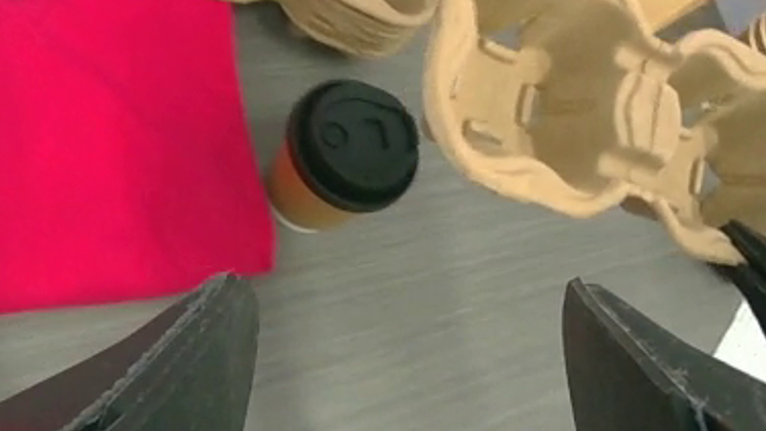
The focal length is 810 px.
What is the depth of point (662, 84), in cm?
33.1
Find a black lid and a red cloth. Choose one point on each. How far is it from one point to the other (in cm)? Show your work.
Black lid: pixel (352, 135), depth ≈ 49.5 cm
Red cloth: pixel (70, 160), depth ≈ 48.2 cm
Difference in the image plane ≈ 17.0 cm
Depth difference = 49.5 − 48.2 = 1.3 cm
Distance = √(difference in the image plane² + depth difference²) = √(17.0² + 1.3²) = 17.0 cm
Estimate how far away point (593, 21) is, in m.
0.329
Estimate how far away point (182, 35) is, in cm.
54.6
